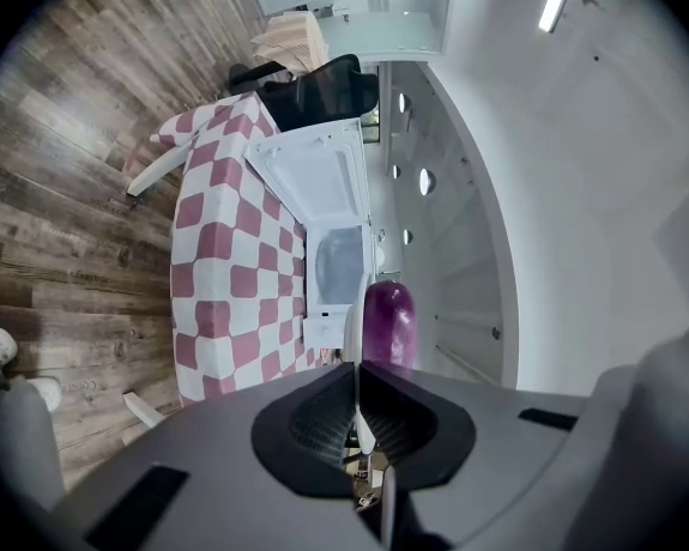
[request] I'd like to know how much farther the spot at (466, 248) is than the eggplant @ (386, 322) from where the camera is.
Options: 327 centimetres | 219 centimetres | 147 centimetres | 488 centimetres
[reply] 327 centimetres
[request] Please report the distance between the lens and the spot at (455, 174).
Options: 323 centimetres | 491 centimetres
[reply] 323 centimetres
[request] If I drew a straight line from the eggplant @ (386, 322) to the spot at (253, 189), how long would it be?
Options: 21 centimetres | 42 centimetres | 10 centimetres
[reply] 42 centimetres
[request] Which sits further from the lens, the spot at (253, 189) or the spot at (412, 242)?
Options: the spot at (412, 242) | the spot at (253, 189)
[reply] the spot at (412, 242)
